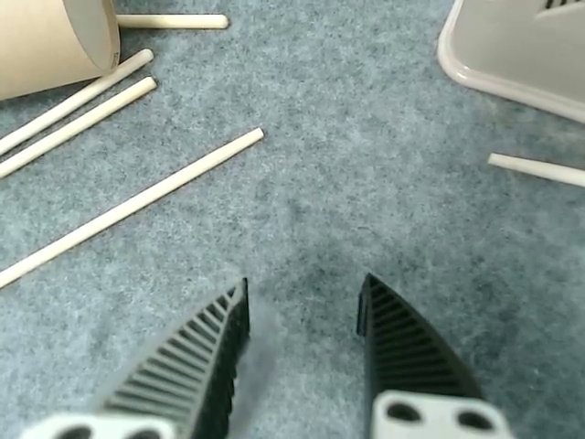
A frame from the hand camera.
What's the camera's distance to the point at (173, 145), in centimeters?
Its depth is about 17.2 centimetres.
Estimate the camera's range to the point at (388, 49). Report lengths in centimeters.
I'd say 17.1 centimetres.
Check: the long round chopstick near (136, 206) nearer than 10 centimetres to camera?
no
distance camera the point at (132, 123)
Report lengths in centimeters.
The point at (132, 123) sits about 17.4 centimetres away.
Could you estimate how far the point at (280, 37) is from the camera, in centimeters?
Somewhere near 17.7 centimetres.
